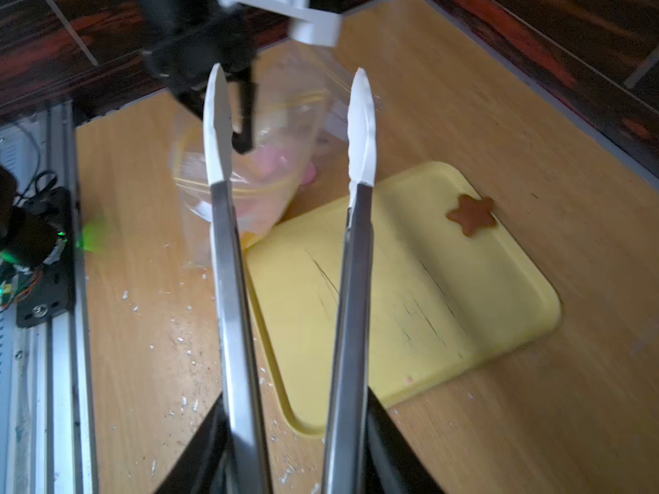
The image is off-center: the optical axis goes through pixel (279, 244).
hey, could you tell me where the brown star cookie is compared to the gripper's fingertips? i'd like x, y, z in metres, with the camera's axes being x right, y down, z forward.

(0.220, -0.081, 0.243)

